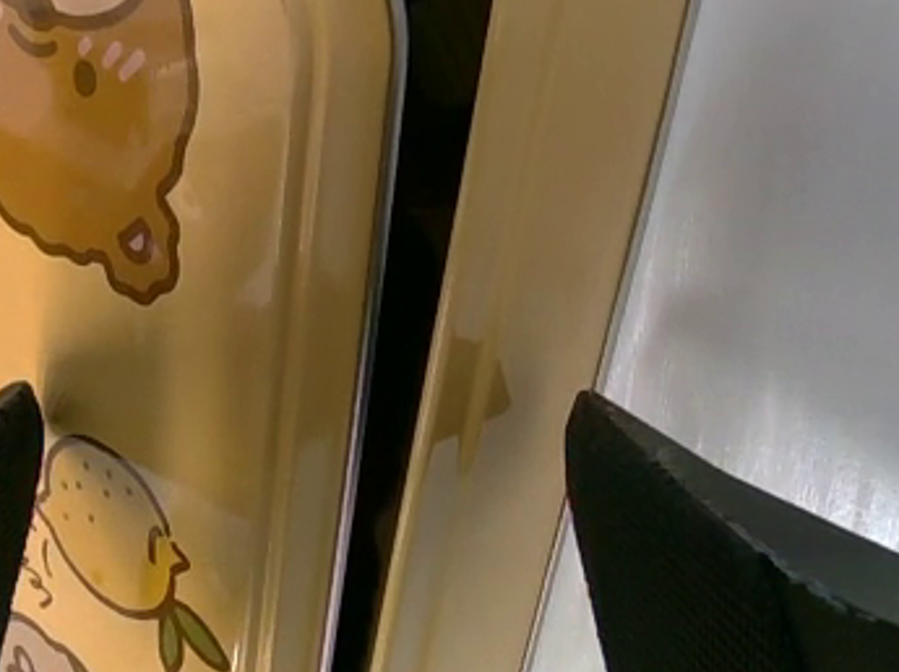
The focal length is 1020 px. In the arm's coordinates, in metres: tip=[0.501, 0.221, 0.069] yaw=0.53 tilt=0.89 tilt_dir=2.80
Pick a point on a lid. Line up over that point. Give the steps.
Lid: at (82, 319)
Spot straight below the gripper: (300, 414)
Offset right in the picture ≈ -0.015 m
Offset up in the picture ≈ 0.017 m
Picture right, in the arm's axes = (cos(yaw), sin(yaw)) = (cos(0.53), sin(0.53)) = (0.863, 0.506)
Picture up, in the arm's axes = (-sin(yaw), cos(yaw)) = (-0.506, 0.863)
Move = offset right × picture right + offset up × picture up = -0.015 × (0.863, 0.506) + 0.017 × (-0.506, 0.863) = (-0.022, 0.007) m
Goal = tip + move = (0.501, 0.221) + (-0.022, 0.007) = (0.479, 0.228) m
Distance to move = √((-0.022)² + 0.007²) = 0.023 m
Lined up already (within 0.02 m)? 0.023 ≥ 0.02, so no
